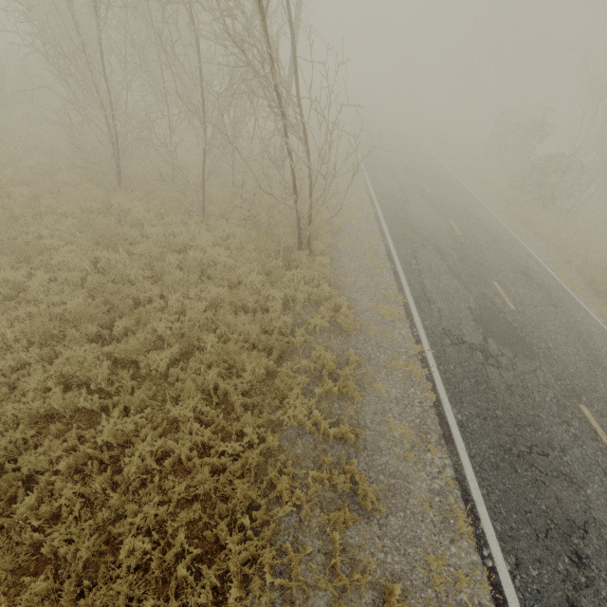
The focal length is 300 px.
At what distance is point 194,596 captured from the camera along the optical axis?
3.94 metres

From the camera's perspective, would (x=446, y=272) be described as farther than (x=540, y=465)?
Yes

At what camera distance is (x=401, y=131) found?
30000mm

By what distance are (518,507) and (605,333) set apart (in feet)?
27.6

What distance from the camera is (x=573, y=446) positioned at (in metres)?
6.57

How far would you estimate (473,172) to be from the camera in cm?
2389

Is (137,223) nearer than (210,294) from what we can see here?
No

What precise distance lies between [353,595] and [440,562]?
149 centimetres

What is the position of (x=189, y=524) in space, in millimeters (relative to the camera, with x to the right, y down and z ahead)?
(-1781, 3452, 4730)

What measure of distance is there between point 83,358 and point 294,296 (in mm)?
5169

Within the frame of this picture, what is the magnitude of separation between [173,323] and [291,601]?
5363mm

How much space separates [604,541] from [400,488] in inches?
140

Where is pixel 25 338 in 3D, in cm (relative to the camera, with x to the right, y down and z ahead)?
(-574, 71, 626)

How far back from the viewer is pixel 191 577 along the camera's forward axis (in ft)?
13.4

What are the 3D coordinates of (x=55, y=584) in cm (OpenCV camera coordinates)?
(-316, 358, 387)

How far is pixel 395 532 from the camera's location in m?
5.00

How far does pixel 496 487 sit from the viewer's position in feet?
18.6

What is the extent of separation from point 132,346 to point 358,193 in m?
13.4

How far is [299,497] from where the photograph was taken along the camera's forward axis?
16.4 ft

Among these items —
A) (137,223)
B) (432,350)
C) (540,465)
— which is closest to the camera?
(540,465)

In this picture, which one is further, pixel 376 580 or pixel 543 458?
pixel 543 458

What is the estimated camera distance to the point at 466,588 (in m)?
4.62

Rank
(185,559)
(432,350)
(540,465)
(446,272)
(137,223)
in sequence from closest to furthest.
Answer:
(185,559) < (540,465) < (432,350) < (137,223) < (446,272)
